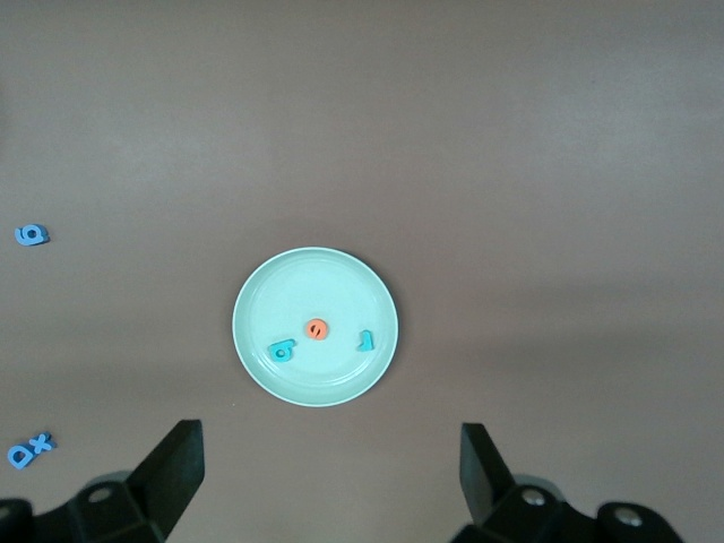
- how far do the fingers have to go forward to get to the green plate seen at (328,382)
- Roughly 37.6 cm
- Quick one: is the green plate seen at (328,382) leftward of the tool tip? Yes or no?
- Yes
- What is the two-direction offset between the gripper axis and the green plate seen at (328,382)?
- 3.1 cm left, 12.3 cm down
